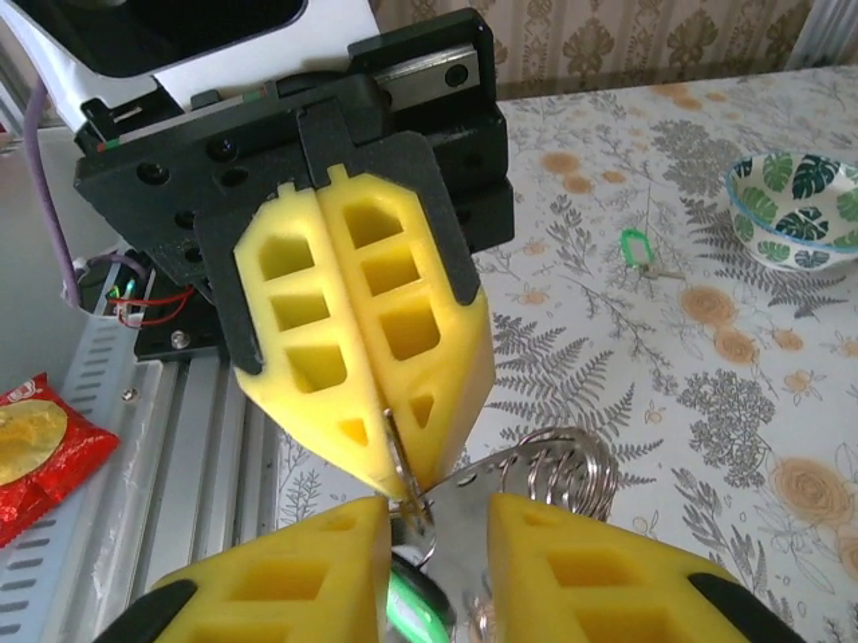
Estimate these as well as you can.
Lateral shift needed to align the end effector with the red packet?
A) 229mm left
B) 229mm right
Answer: A
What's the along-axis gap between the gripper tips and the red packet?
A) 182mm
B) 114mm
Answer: A
